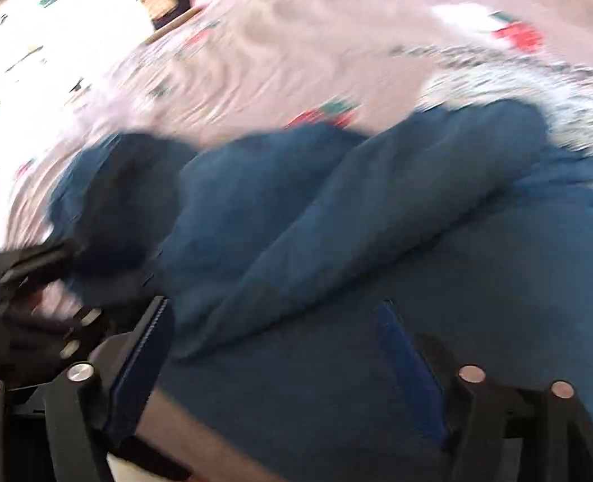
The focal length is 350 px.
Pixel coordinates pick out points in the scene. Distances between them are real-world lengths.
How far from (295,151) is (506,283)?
13.3 cm

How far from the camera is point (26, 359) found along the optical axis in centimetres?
11.9

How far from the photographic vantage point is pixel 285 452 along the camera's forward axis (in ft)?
0.43

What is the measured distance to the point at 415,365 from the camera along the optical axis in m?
0.09

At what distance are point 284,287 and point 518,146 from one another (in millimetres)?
156

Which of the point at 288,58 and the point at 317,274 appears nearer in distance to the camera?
the point at 317,274

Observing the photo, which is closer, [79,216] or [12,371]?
[12,371]

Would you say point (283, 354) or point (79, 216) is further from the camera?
point (79, 216)

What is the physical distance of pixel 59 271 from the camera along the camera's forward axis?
201 millimetres

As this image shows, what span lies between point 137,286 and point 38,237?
23.5 centimetres

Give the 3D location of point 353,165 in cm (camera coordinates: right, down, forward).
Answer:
(3.0, -4.0, 17.9)

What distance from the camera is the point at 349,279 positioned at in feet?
0.53

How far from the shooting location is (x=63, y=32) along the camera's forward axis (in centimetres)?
108.7

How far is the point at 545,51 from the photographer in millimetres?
256

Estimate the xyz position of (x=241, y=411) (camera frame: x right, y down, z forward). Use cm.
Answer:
(-2.5, 8.1, 14.8)

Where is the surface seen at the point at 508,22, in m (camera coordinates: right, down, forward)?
(0.268, -0.259, 0.299)

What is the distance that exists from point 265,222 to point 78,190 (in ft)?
0.52

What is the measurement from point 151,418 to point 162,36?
92.1cm

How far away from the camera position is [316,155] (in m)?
0.19

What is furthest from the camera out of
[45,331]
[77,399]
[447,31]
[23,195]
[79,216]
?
[23,195]

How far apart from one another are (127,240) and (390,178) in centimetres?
18.0

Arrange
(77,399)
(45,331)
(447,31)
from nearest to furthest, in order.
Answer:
(77,399) < (45,331) < (447,31)

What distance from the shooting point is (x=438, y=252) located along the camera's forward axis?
0.525 feet
